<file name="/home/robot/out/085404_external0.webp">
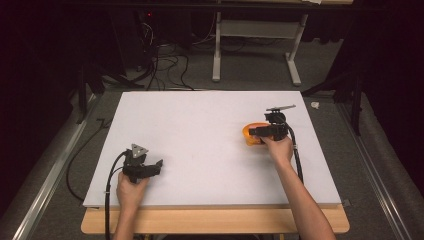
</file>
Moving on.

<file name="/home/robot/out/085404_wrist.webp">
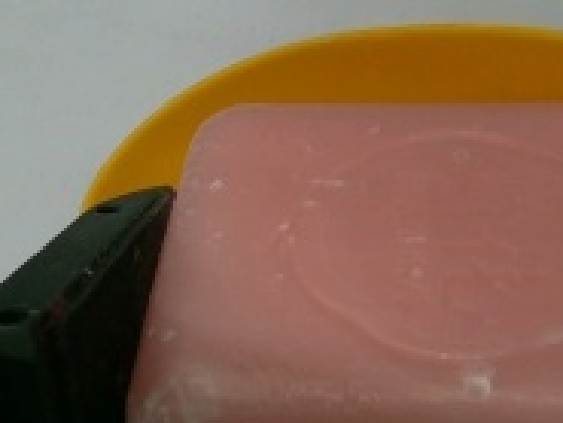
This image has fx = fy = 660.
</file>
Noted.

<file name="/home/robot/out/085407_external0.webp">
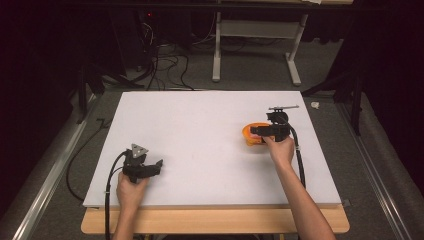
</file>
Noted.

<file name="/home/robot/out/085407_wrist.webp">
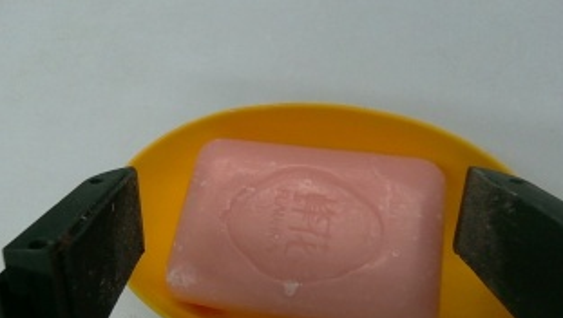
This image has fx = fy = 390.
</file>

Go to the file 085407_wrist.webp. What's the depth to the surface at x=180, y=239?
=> 0.113 meters.
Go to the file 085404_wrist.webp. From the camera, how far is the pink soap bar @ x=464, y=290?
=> 0.071 meters.
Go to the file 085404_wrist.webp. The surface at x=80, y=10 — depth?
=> 0.212 meters.
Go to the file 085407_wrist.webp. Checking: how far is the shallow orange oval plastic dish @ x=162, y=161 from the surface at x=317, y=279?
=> 0.060 meters.
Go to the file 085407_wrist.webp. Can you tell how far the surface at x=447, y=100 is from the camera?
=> 0.179 meters.
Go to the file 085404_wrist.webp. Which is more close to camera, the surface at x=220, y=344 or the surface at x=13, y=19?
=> The surface at x=220, y=344.
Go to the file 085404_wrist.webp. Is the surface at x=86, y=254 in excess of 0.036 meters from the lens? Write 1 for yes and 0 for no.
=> 1
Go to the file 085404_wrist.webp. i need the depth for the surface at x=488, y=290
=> 0.070 meters.
